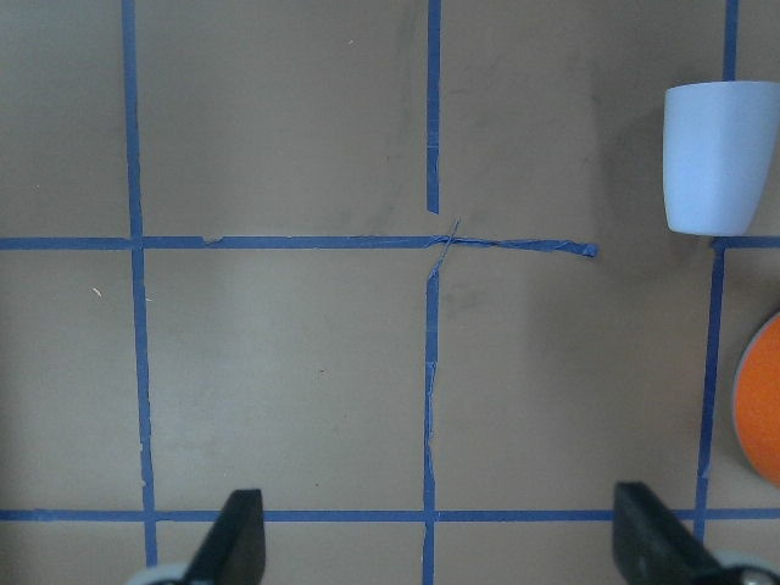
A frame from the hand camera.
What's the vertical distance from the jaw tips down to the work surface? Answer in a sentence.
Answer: I'd estimate 0.318 m.
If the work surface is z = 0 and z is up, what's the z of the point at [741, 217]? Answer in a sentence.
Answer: Its height is 0.058 m.
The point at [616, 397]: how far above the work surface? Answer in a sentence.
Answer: Its height is 0.000 m.
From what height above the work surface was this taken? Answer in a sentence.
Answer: The camera is at 0.470 m.
